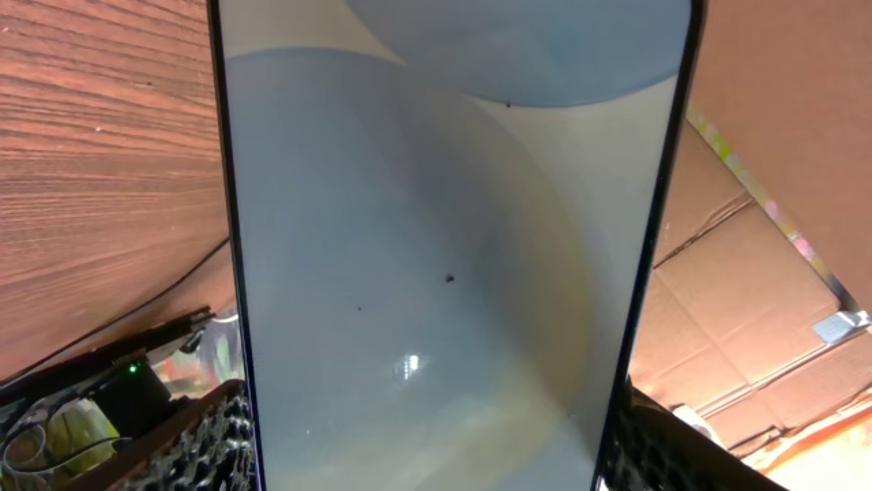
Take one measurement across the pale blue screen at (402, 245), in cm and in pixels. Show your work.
True span ~ 7.3 cm
Edges: (235, 245), (654, 245)
Span in pixels = 654 - 235 = 419 px
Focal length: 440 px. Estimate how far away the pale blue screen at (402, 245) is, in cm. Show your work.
Distance from the camera = focal length * true span / span in pixels = 440 * 7.3 / 419 = 7.7 cm
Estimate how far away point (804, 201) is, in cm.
69.7
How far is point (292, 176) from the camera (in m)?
0.074
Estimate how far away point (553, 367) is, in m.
0.083
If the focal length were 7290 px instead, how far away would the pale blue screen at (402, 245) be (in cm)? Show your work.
Distance from the camera = focal length * true span / span in pixels = 7290 * 7.3 / 419 = 127.0 cm
